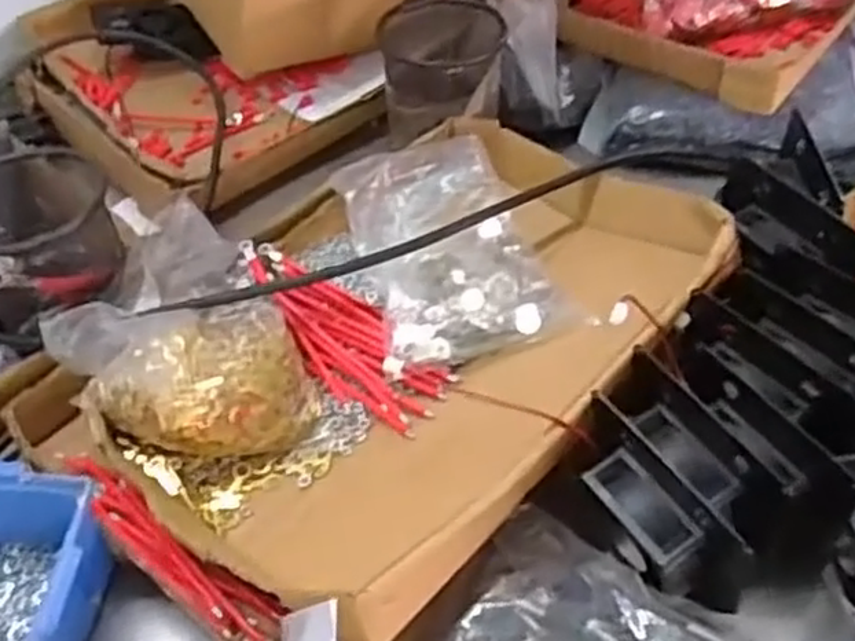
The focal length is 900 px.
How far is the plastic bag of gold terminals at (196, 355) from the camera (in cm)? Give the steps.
Edges: (142, 238), (308, 434)
Actual size ~ 13.9 cm
Apparent size = sqrt((308 - 142)**2 + (434 - 238)**2) = 257 px
Distance from the camera = focal length * actual size / apparent size = 900 * 13.9 / 257 = 48.7 cm
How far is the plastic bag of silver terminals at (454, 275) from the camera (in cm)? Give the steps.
Edges: (408, 145), (486, 354)
Actual size ~ 13.4 cm
Apparent size = sqrt((486 - 408)**2 + (354 - 145)**2) = 223 px
Distance from the camera = focal length * actual size / apparent size = 900 * 13.4 / 223 = 54.1 cm
